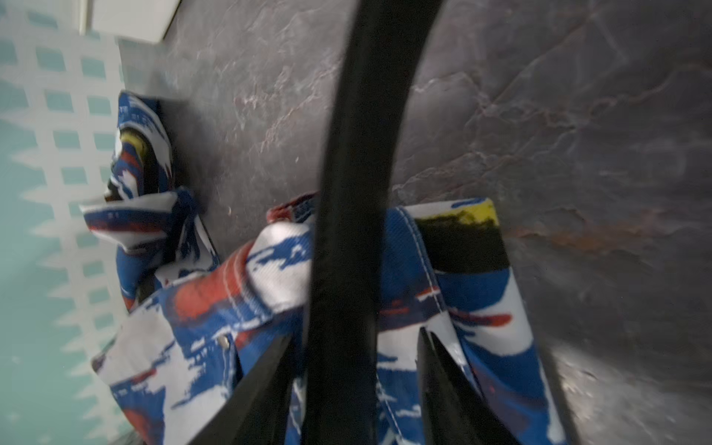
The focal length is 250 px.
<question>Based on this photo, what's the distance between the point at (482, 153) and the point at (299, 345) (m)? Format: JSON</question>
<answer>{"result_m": 0.102}</answer>
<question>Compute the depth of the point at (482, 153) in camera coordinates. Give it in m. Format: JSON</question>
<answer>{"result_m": 0.101}</answer>
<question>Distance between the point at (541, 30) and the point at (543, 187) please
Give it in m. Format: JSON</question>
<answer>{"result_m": 0.049}</answer>
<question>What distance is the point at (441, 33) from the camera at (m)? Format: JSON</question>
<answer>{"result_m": 0.103}</answer>
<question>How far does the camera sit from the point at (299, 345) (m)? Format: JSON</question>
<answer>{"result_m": 0.099}</answer>
